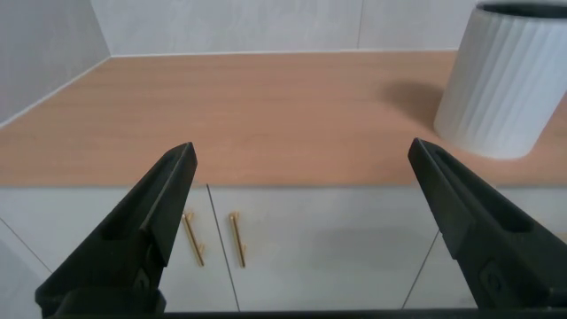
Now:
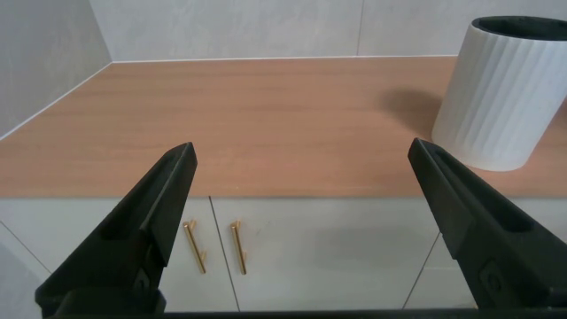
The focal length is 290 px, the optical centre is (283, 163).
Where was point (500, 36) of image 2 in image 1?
[505, 18]
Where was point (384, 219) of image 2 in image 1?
[386, 210]
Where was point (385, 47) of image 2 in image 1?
[386, 41]
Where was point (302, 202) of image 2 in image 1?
[302, 192]
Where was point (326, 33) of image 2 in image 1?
[326, 27]
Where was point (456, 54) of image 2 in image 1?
[457, 46]
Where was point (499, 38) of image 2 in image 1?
[503, 21]
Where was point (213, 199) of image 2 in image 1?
[211, 188]
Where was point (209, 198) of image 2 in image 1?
[207, 186]
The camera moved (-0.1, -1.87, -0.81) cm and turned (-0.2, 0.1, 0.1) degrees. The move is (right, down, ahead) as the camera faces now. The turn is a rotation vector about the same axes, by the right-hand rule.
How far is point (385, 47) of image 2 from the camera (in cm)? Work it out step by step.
Match in image 1: (386, 41)
Lens distortion: small
Corrected for the turn = (386, 41) rotated by (0.2, -0.1, -0.1) degrees = (385, 40)
Disparity in y = 40 - 47 = -7 px, too small to triangulate
Depth by eye: about 87.0 cm
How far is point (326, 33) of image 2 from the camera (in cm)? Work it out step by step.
Match in image 1: (326, 27)
Lens distortion: small
Corrected for the turn = (326, 27) rotated by (0.2, -0.1, -0.1) degrees = (325, 26)
Disparity in y = 26 - 33 = -7 px, too small to triangulate
Depth by eye: about 85.1 cm
